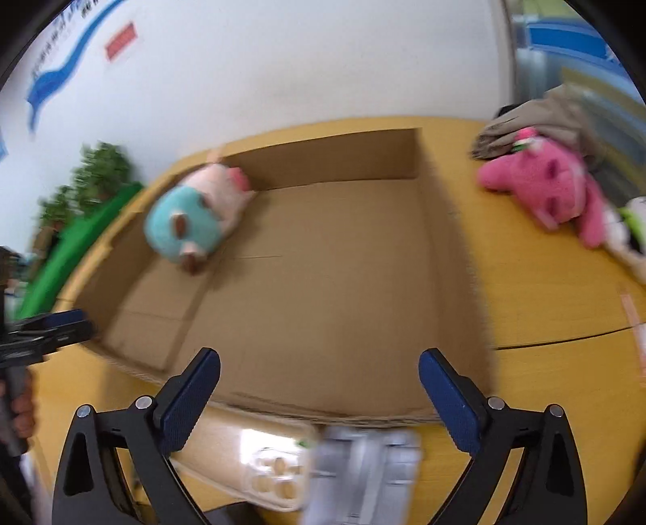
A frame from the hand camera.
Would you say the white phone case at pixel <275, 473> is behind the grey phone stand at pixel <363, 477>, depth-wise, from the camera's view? yes
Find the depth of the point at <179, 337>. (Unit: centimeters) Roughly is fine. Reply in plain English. The distance between the lens and the point at <179, 337> is 24 cm.
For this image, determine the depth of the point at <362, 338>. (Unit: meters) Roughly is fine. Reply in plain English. In camera coordinates, the point at <362, 338> has a depth of 0.20 m.
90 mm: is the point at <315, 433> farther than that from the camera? yes
